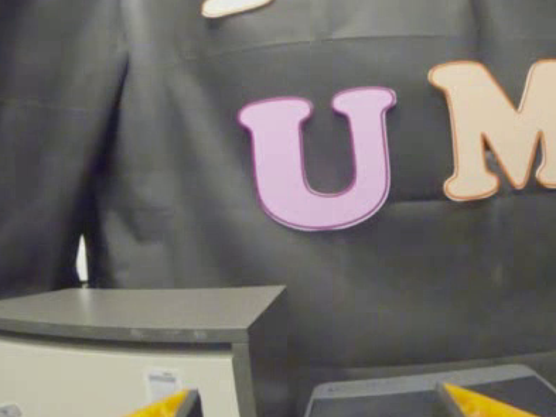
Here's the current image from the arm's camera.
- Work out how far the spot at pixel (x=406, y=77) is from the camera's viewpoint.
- approx. 33.8 centimeters
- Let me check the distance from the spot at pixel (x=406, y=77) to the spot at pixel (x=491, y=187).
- approx. 11.8 centimeters
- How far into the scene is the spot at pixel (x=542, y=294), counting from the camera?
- approx. 31.5 centimeters
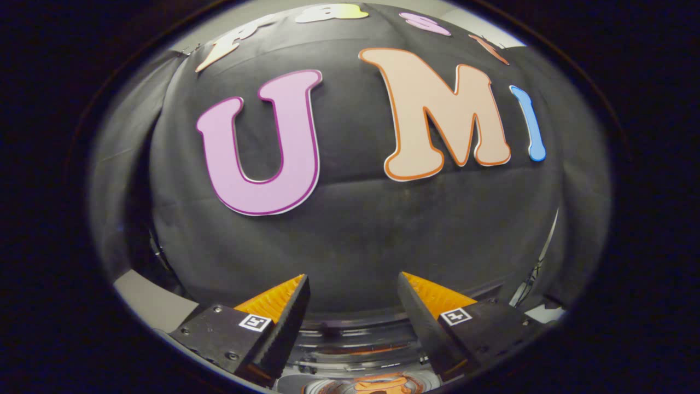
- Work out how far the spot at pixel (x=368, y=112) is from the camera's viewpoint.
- approx. 26.2 centimeters
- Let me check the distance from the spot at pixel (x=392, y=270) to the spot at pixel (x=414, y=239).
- approx. 8.9 centimeters
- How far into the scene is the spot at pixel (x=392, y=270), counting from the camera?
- approx. 33.9 centimeters
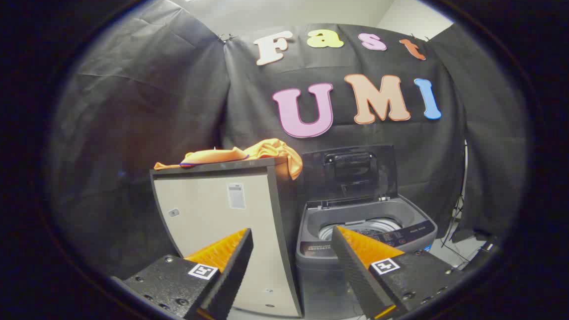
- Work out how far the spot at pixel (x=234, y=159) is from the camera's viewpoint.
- approx. 32.2 centimeters
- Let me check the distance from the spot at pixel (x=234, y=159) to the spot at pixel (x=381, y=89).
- approx. 80.9 centimeters
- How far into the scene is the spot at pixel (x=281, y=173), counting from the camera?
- approx. 32.9 centimeters
